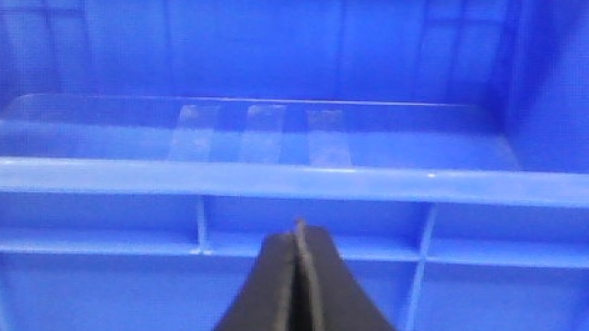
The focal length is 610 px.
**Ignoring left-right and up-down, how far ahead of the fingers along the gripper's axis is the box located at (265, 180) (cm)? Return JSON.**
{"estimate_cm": 5.1}

